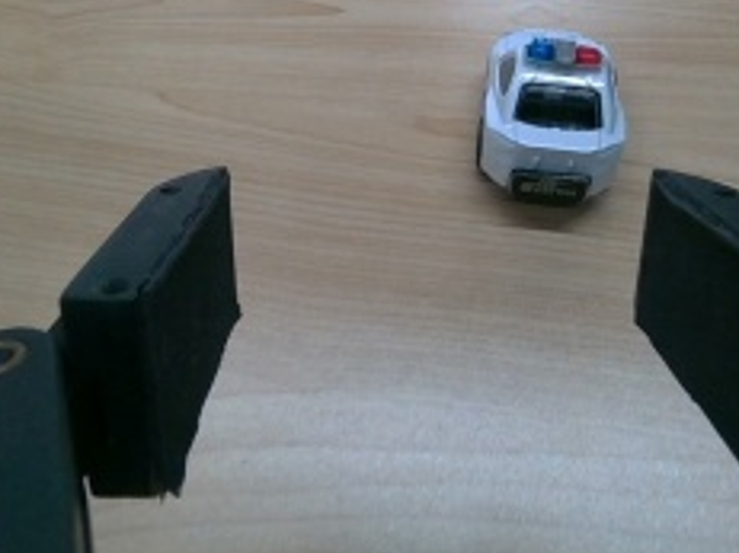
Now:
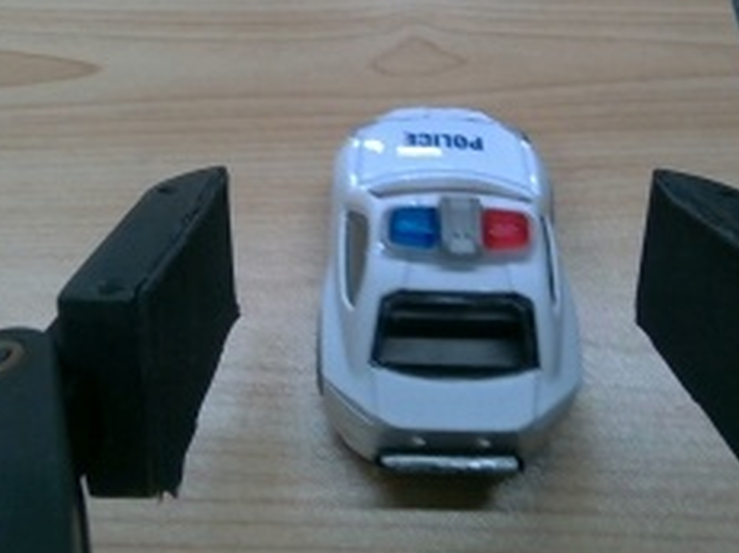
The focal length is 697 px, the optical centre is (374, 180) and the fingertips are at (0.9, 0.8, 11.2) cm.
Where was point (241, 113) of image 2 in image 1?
[429, 37]
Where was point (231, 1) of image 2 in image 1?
out of view
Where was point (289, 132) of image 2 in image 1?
[457, 49]
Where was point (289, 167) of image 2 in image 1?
[458, 66]
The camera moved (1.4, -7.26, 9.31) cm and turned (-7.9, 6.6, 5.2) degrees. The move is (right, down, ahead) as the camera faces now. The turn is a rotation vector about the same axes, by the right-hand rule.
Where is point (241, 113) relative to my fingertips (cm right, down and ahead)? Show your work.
Same point in image 1: (429, 37)
Lens distortion: small
With the camera's turn undone = (429, 37) rotated by (7.9, -6.6, -5.2) degrees = (331, -67)
Disparity in y = -67 - 113 = -180 px
Pixels from centre = -67 - 180 = -247 px
Depth = (focal length * move down - pixels from centre * move ahead) / disparity = (697 * (-7.26) - (-247) * 9.31) / (-180) = (-5060.22 - (-2299.57)) / (-180) = -2760.65 / (-180) = 15.3 cm
Right of the camera = (x - centre x) * depth / focal length = (241 - 374) * 15.3 / 697 = -2.9 cm
Down from the camera = (y - centre y) * depth / focal length = (113 - 180) * 15.3 / 697 = -1.5 cm
Offset = (right, down, depth) - fingertips = (-2.9, -1.5, 15.3) - (0.9, 0.8, 11.2) = (-3.8, -2.3, 4.1) cm
Between the fingers? no
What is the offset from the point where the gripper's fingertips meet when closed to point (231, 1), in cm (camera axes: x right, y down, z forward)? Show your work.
Same point in image 1: out of view, so can't triangulate
Depth ≈ 16.9 cm
Right of the camera = (x - centre x) * depth / focal length = (231 - 374) * 16.9 / 697 = -3.5 cm
Down from the camera = (y - centre y) * depth / focal length = (1 - 180) * 16.9 / 697 = -4.3 cm
Offset = (right, down, depth) - fingertips = (-3.5, -4.3, 16.9) - (0.9, 0.8, 11.2) = (-4.4, -5.1, 5.7) cm
Between the fingers? no
